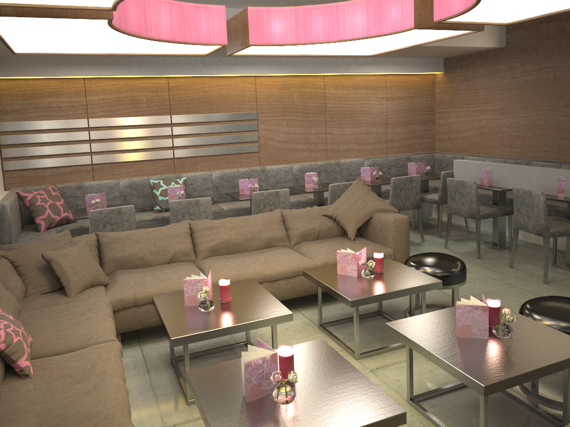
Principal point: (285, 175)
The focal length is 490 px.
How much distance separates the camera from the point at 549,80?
548cm

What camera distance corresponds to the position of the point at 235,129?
19.9ft

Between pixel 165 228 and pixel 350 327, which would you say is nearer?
pixel 350 327

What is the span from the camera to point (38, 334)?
257 cm

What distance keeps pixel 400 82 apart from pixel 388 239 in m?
3.60

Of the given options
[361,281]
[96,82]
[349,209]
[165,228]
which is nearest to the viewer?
[361,281]

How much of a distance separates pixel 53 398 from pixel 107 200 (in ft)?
11.9

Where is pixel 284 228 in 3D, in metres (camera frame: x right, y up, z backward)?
(-0.01, -0.45, -4.13)

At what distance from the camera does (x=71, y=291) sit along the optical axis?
3112mm

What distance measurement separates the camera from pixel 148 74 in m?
5.45

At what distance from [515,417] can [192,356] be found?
1.82 metres

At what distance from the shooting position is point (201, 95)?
232 inches

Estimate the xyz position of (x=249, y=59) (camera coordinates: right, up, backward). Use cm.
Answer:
(-43, 138, -588)

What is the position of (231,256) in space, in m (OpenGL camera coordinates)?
(-0.42, -0.64, -3.84)

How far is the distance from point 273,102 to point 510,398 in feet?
14.7

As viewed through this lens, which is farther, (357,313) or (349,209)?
(349,209)

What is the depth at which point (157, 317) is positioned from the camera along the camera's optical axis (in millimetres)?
3243

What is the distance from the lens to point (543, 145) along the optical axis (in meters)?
5.62

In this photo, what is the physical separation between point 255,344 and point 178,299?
633 mm

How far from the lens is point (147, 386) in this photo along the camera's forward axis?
9.06ft

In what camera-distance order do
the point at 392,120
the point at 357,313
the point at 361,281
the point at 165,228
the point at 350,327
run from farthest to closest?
1. the point at 392,120
2. the point at 165,228
3. the point at 350,327
4. the point at 361,281
5. the point at 357,313

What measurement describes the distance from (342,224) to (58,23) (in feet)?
9.05

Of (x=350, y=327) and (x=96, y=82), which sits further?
(x=96, y=82)
